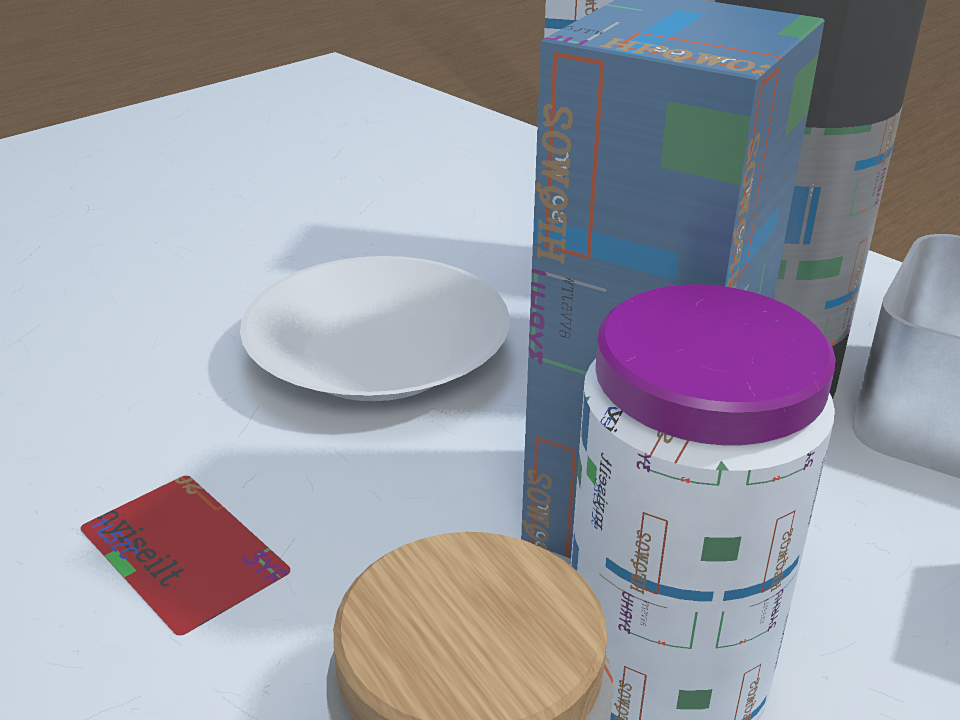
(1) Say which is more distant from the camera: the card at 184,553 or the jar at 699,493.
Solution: The card
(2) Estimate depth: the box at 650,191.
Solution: About 35 cm
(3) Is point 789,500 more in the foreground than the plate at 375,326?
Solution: Yes
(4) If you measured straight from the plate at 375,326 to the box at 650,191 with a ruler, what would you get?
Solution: About 28 cm
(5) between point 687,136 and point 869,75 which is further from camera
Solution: Point 869,75
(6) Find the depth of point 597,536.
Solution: About 34 cm
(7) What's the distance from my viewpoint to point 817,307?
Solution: About 51 cm
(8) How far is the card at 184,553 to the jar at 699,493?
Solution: About 24 cm
